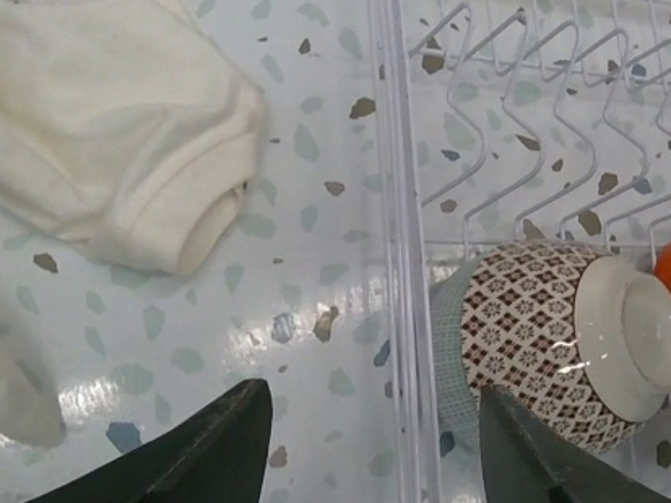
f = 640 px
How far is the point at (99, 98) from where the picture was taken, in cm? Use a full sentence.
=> The estimated depth of the point at (99, 98) from the camera is 30.9 centimeters.
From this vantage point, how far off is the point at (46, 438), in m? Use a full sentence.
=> Along the camera's viewing axis, the point at (46, 438) is 0.287 meters out.
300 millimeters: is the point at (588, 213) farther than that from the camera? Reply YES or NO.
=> YES
